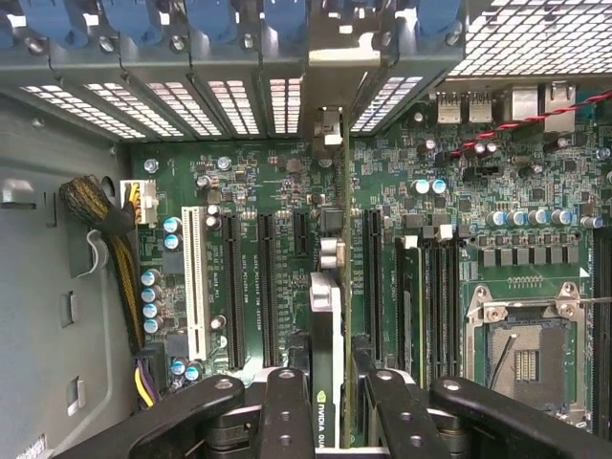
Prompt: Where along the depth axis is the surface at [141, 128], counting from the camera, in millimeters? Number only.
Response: 183

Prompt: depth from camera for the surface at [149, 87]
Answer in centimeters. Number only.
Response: 12.6

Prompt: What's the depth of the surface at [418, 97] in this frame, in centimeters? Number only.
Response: 15.0

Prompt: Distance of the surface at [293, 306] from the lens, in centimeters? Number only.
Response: 22.2

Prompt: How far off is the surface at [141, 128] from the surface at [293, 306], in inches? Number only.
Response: 5.0

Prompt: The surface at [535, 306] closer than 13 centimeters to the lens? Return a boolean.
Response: False

